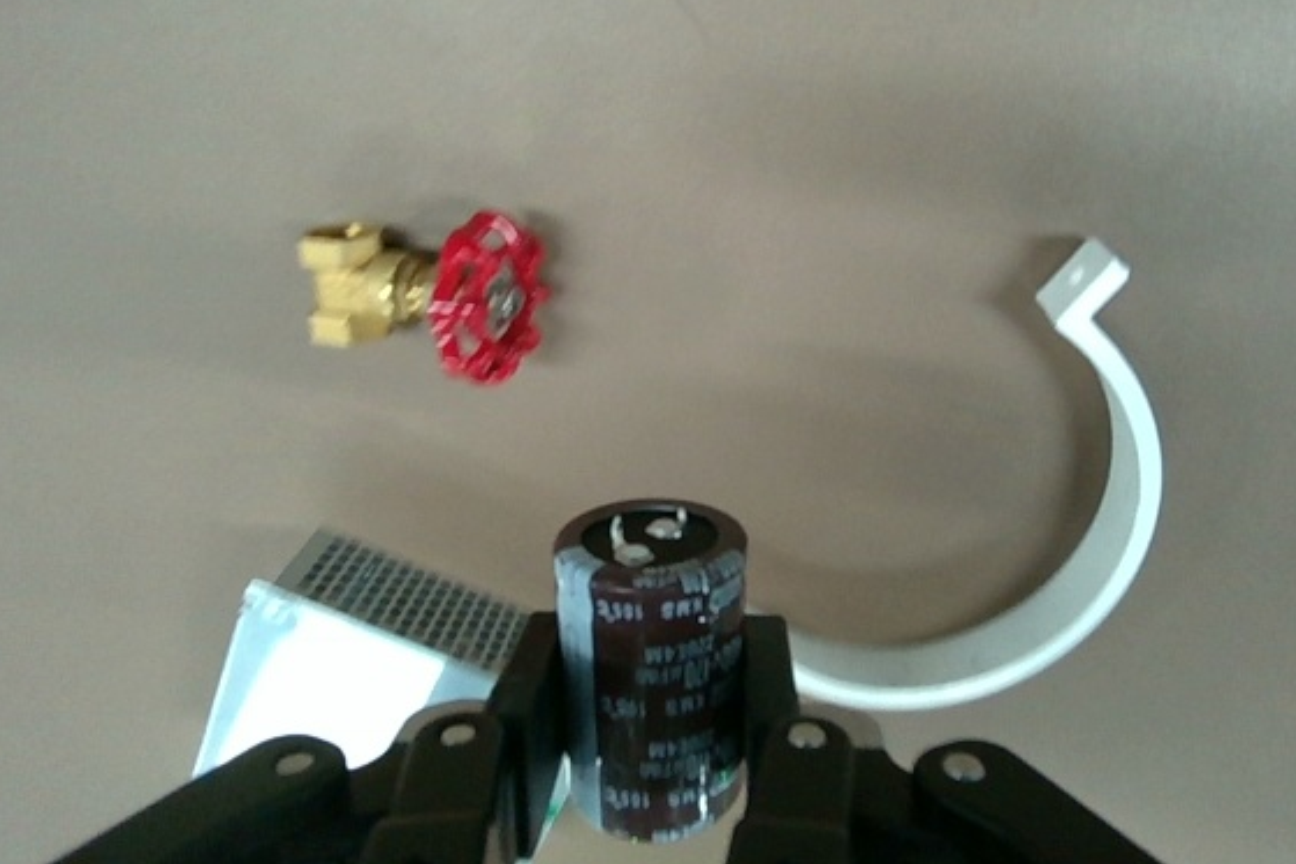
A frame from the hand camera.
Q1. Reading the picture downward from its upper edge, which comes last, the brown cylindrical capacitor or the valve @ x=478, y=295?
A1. the brown cylindrical capacitor

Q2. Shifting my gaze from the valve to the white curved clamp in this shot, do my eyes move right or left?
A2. right

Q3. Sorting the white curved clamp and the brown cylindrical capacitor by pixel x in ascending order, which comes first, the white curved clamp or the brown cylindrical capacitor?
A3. the brown cylindrical capacitor

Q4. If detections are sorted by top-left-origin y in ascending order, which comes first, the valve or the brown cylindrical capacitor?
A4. the valve

